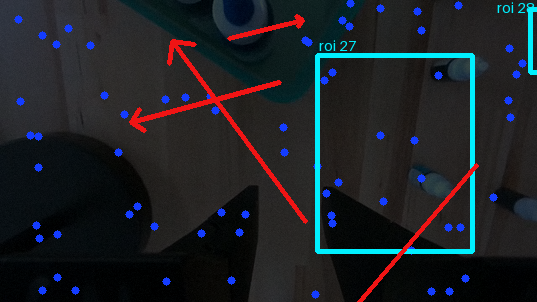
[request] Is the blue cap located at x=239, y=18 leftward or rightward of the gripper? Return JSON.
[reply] {"answer": "left"}
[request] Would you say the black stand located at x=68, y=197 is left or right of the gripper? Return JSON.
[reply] {"answer": "left"}
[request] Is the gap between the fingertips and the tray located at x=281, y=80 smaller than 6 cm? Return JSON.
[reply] {"answer": false}
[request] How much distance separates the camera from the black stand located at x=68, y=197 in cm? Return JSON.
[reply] {"answer_cm": 22.9}
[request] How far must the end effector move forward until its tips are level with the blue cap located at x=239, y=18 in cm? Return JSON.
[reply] {"answer_cm": 5.5}
